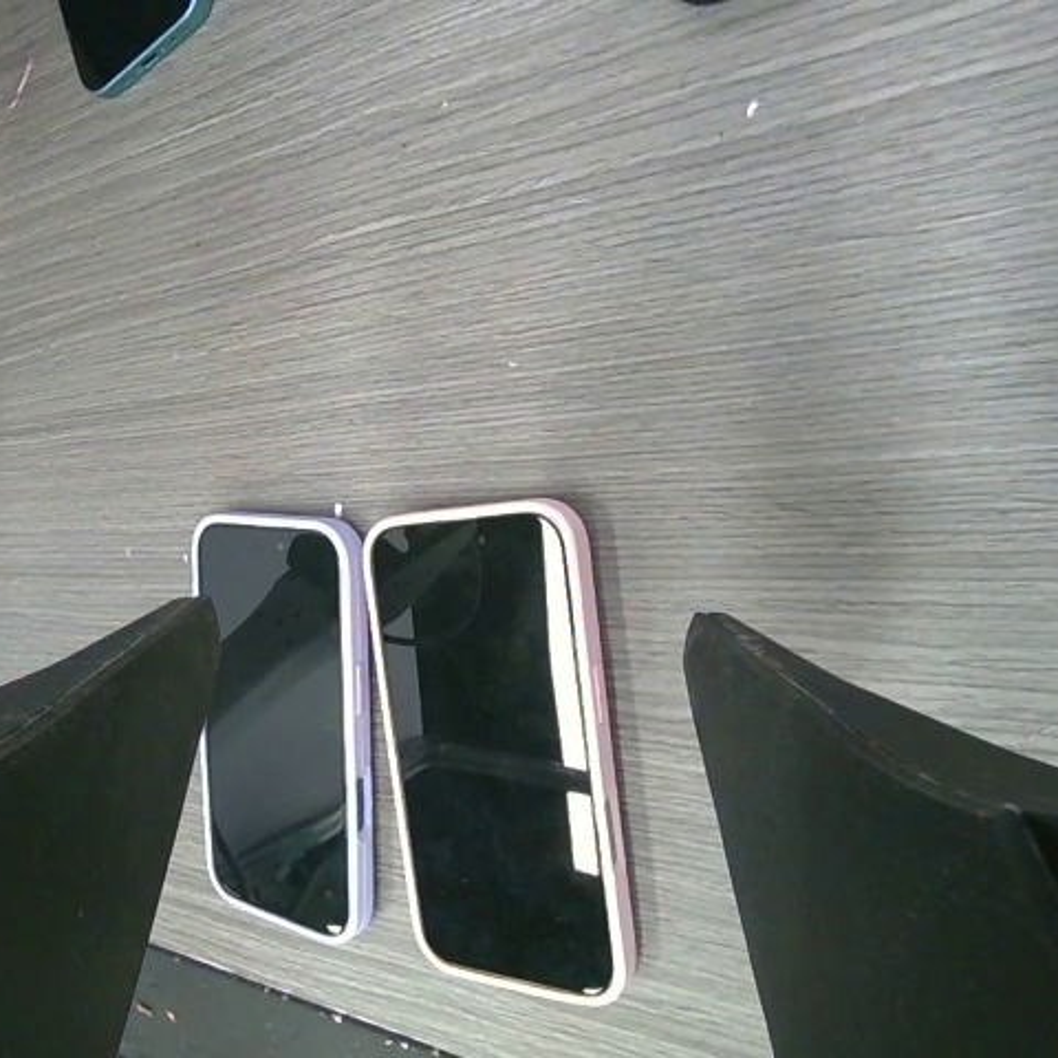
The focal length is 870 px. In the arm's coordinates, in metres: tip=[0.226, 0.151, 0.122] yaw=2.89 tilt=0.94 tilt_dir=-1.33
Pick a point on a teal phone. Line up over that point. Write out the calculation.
Teal phone: pixel (117, 38)
Going straight down, the gripper lands at: (661, 566)
Gap right in the picture ≈ -0.211 m
Gap up in the picture ≈ 0.186 m
Picture right, in the arm's axes = (cos(yaw), sin(yaw)) = (cos(2.89), sin(2.89)) = (-0.969, 0.249)
Picture up, in the arm's axes = (-sin(yaw), cos(yaw)) = (-0.249, -0.969)
Move = gap right × picture right + gap up × picture up = -0.211 × (-0.969, 0.249) + 0.186 × (-0.249, -0.969) = (0.158, -0.233) m
Target = tip + move = (0.226, 0.151) + (0.158, -0.233) = (0.384, -0.082) m
Length of the move = √(0.158² + (-0.233)²) = 0.282 m
Lined up before moving (within 0.02 m)? 0.282 ≥ 0.02, so no
